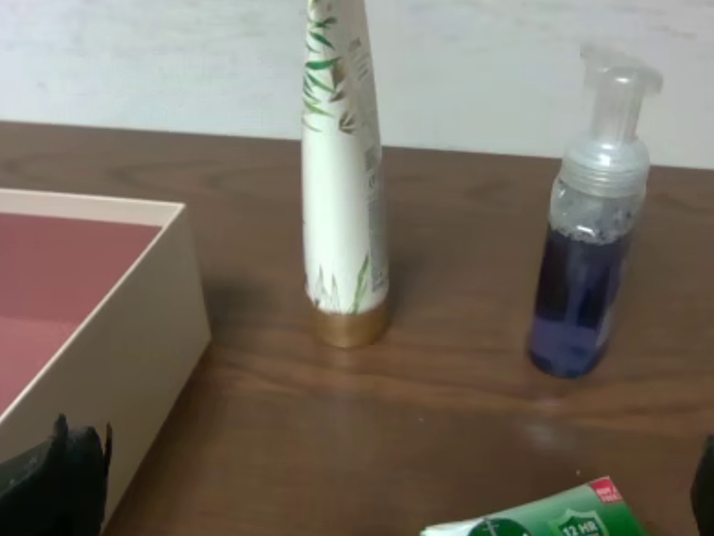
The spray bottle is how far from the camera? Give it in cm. 28.9 centimetres.
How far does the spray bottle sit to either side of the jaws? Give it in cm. Right by 9.5 centimetres.
